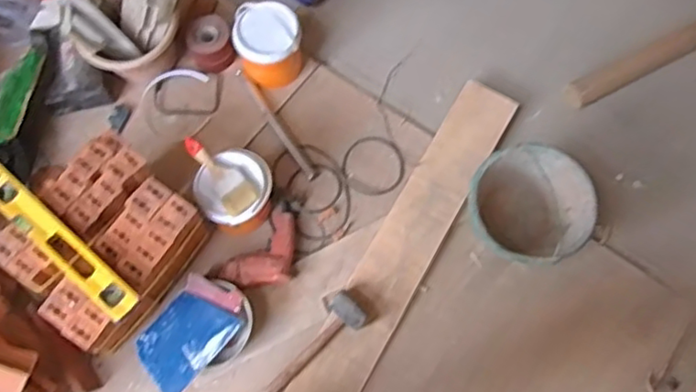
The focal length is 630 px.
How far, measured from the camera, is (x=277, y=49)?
1507mm

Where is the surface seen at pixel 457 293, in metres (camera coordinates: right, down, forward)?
(0.261, 0.233, 1.500)

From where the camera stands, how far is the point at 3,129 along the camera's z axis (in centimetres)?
141.2

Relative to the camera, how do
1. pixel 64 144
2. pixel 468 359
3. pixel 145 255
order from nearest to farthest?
pixel 145 255, pixel 468 359, pixel 64 144

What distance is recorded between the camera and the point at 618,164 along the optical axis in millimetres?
1596

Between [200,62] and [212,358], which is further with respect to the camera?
[200,62]

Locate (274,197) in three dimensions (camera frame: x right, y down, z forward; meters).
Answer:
(-0.181, 0.003, 1.544)

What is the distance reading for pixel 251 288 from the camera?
1.422 meters

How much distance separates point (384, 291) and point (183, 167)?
57.0cm

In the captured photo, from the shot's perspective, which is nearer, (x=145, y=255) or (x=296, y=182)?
(x=145, y=255)

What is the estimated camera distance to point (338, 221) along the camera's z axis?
1.539 meters

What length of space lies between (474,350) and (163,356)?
698 mm

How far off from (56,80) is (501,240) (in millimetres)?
1147

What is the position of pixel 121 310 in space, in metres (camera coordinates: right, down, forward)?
(-0.433, 0.218, 1.202)

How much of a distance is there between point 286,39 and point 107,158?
0.501m

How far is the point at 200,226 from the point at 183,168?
0.701 feet

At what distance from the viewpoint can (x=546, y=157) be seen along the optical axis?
1403 mm

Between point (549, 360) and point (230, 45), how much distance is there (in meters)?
1.087

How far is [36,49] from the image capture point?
1541mm

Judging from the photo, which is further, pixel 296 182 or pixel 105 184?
pixel 296 182

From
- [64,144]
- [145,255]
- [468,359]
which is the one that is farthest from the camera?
[64,144]

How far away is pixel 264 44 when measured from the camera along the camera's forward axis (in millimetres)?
1505

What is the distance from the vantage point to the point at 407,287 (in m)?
1.479
